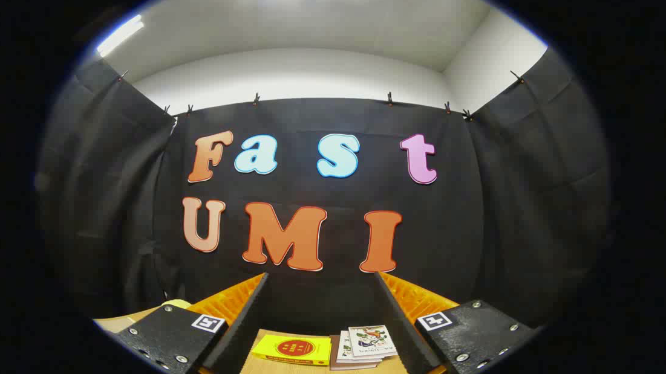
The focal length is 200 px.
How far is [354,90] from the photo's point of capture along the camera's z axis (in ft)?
5.300

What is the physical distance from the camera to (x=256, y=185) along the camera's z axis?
92.8cm

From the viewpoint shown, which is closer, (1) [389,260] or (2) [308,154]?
(1) [389,260]

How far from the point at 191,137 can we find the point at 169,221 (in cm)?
67.7

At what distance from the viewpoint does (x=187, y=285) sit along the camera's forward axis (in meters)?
0.810

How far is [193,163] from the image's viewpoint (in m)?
1.012

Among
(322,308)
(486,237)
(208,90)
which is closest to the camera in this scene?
(322,308)

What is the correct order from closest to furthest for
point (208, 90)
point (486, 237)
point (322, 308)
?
point (322, 308) < point (486, 237) < point (208, 90)

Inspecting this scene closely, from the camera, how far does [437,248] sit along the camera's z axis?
824 millimetres

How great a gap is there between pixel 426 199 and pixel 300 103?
93.7 centimetres

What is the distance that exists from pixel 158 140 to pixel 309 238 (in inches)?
54.93

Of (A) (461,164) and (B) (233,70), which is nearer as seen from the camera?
(A) (461,164)

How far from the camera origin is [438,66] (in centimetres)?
190.2

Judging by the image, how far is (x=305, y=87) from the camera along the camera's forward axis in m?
1.560

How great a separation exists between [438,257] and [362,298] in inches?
16.88

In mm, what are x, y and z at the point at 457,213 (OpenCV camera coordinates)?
(649, 151, 884)

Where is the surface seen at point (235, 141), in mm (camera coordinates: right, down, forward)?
(-565, -311, 1037)

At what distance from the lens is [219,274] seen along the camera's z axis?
803 mm

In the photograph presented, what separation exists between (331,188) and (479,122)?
1166mm

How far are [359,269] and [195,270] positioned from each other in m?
0.901

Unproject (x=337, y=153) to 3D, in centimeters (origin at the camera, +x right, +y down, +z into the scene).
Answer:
(2.5, -19.1, 96.3)

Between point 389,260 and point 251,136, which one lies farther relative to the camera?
point 251,136

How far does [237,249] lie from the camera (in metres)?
0.835
